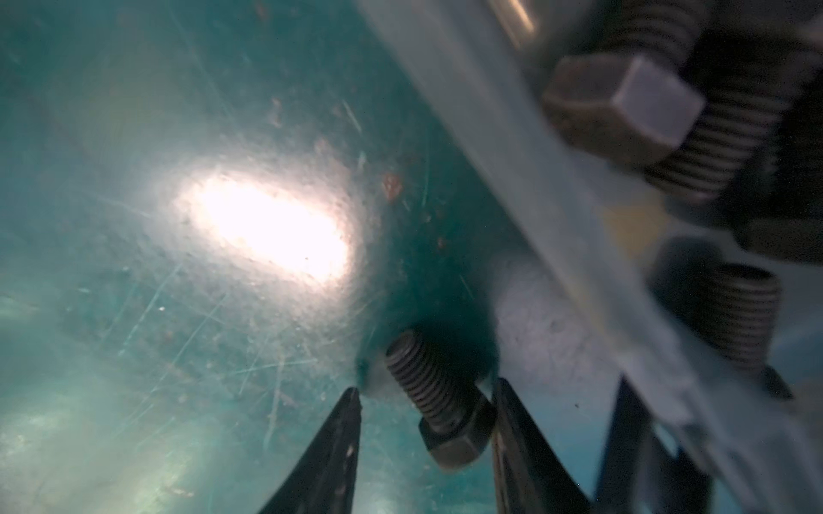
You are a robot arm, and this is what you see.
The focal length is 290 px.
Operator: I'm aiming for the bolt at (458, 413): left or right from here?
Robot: right
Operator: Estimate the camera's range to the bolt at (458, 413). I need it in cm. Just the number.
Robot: 8.5
